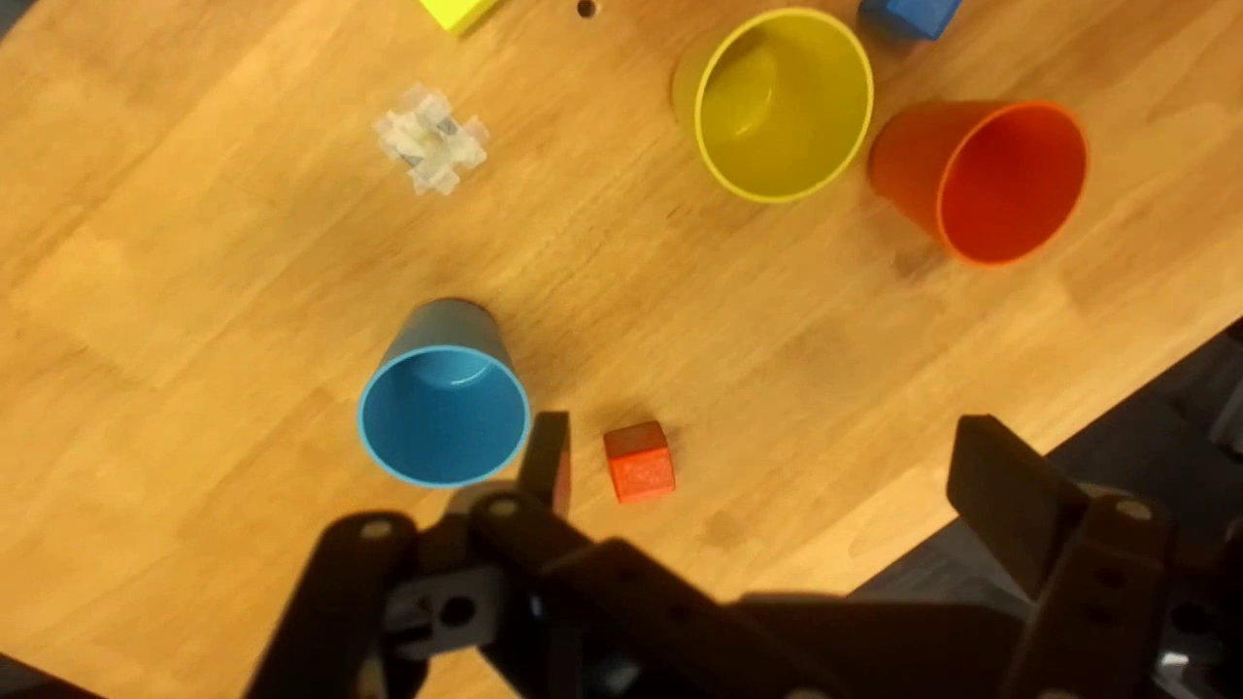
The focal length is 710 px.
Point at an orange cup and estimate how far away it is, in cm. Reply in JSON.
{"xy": [1013, 183], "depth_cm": 37.4}
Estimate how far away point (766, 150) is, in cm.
35.5
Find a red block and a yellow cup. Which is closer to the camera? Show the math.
Red block: pixel (640, 465), depth ≈ 43.1 cm
Yellow cup: pixel (776, 111), depth ≈ 36.6 cm
Comparison: 36.6 < 43.1
Closer to the camera: yellow cup
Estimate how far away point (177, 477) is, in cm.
41.1
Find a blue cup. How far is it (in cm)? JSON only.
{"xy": [443, 418], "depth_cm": 38.6}
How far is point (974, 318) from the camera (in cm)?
46.3
